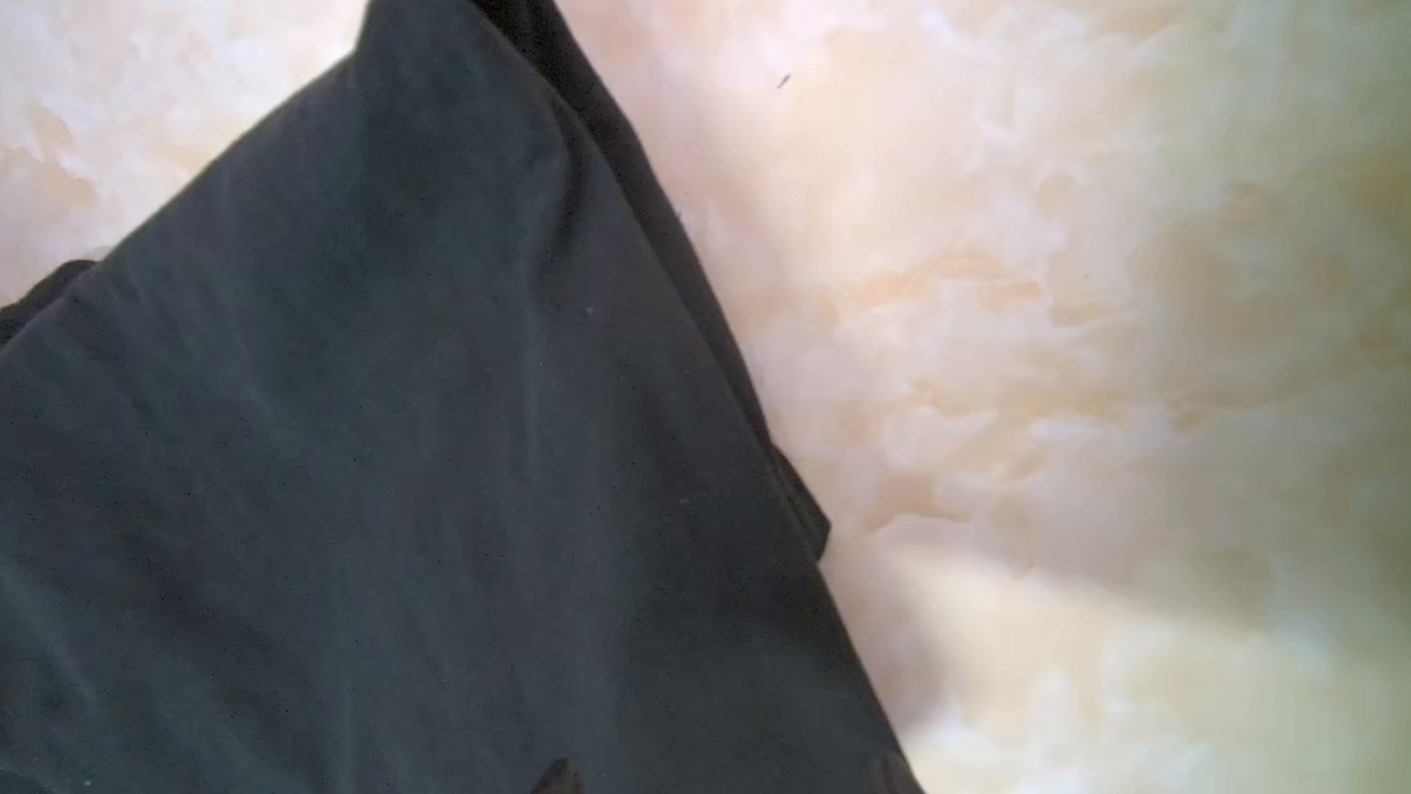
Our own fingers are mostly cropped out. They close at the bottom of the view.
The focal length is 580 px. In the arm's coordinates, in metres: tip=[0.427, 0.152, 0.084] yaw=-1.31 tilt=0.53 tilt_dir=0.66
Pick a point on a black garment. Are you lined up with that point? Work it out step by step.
Black garment: at (362, 518)
Spot straight below the gripper: (767, 665)
Offset right in the image: about -0.118 m
Offset up in the image: about 0.037 m
Image right, in the arm's axes = (cos(yaw), sin(yaw)) = (cos(-1.31), sin(-1.31)) = (0.258, -0.966)
Image up, in the arm's axes = (-sin(yaw), cos(yaw)) = (0.966, 0.258)
Move = offset right * image right + offset up * image up = -0.118 * (0.258, -0.966) + 0.037 * (0.966, 0.258) = (0.005, 0.124) m
Goal = tip + move = (0.427, 0.152) + (0.005, 0.124) = (0.432, 0.276) m
Length of the move = sqrt(0.005^2 + 0.124^2) = 0.124 m
Lined up (within 0.02 m)? 0.124 >= 0.02, so no
